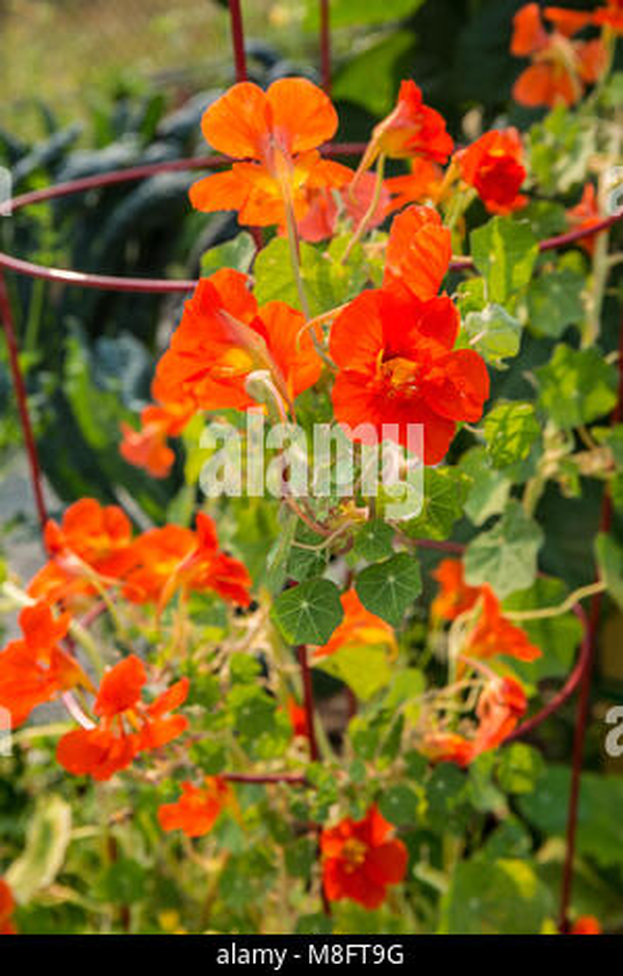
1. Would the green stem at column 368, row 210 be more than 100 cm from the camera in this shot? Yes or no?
no
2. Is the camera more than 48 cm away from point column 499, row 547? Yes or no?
yes
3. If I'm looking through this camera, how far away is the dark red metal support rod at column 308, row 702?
65.3 cm
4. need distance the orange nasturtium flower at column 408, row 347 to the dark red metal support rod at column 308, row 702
19.3 cm
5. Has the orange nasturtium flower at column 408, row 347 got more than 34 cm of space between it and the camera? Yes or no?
yes
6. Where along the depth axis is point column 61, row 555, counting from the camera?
65.7 cm
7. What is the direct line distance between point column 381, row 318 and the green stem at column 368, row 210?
7.8 cm
